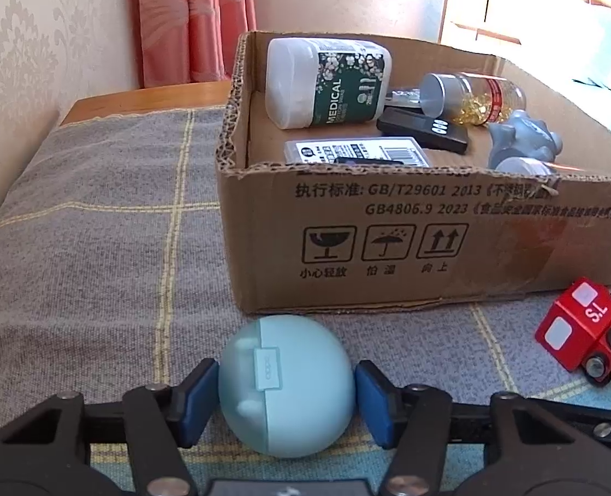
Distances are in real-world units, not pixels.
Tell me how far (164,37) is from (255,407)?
0.793m

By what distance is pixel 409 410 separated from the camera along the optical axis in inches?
3.90

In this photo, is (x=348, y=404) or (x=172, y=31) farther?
(x=172, y=31)

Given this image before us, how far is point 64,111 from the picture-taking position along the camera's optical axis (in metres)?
0.387

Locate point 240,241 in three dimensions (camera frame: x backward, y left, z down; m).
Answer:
(-0.149, 0.024, -0.003)

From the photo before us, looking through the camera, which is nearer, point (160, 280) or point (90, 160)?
point (160, 280)

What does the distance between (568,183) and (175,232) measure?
202 millimetres

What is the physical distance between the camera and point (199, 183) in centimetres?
26.0

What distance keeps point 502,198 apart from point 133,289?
174mm

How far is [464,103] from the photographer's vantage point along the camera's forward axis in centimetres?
30.2

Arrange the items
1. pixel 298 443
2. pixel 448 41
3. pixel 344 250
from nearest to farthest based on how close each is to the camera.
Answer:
1. pixel 298 443
2. pixel 344 250
3. pixel 448 41

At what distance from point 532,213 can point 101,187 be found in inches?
9.86

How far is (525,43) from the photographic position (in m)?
1.122

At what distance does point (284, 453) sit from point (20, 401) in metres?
0.119

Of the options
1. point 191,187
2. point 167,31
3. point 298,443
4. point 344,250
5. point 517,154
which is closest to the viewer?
point 298,443

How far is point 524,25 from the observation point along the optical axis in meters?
1.099

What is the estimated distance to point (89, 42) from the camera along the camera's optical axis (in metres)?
0.452

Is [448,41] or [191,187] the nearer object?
[191,187]

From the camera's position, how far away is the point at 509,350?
6.95 inches

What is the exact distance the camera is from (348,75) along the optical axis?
0.267m

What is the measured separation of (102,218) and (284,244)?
5.25 inches

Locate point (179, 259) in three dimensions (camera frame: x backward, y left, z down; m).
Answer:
(-0.207, 0.066, 0.006)

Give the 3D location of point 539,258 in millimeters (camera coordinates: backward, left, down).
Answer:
(-176, -115, 4)
